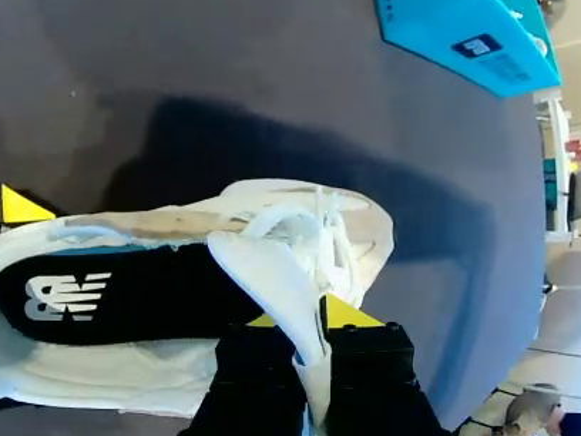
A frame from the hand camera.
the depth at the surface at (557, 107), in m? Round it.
Maybe 1.03 m.
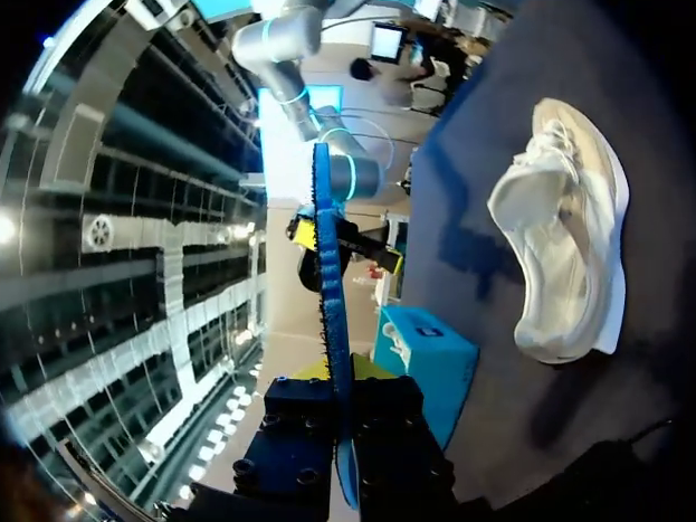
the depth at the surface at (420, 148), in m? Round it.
Maybe 0.88 m.
